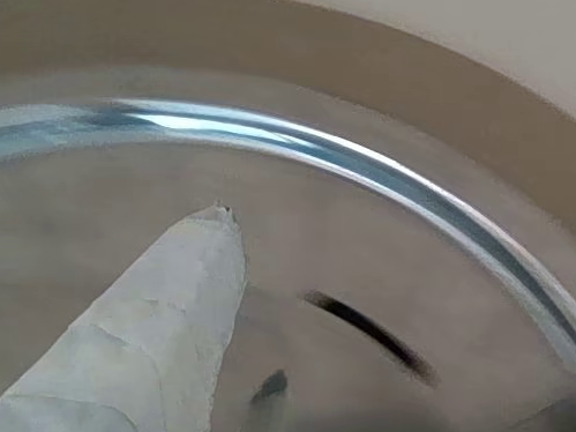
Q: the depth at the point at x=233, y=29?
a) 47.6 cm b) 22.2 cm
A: b
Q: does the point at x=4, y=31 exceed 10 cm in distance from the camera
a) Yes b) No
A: a
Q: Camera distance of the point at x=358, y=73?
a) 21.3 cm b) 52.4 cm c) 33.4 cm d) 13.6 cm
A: a
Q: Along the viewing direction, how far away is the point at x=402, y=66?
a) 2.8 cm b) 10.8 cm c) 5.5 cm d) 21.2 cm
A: d
